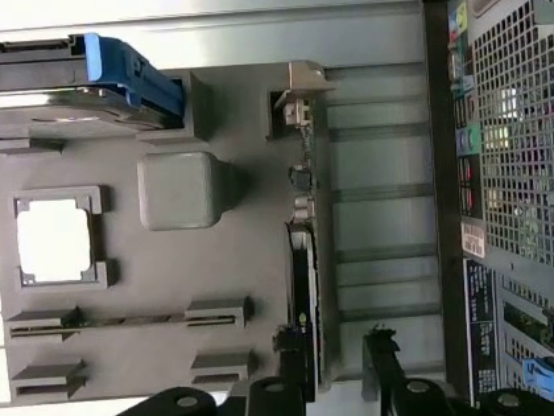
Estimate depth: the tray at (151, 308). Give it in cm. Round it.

34 cm.

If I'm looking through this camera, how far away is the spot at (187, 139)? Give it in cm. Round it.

31 cm.

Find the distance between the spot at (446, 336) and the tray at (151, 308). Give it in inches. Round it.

8 in.

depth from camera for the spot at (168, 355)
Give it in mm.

345 mm.

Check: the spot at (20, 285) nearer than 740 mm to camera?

Yes.

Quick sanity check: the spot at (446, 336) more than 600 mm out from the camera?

No.

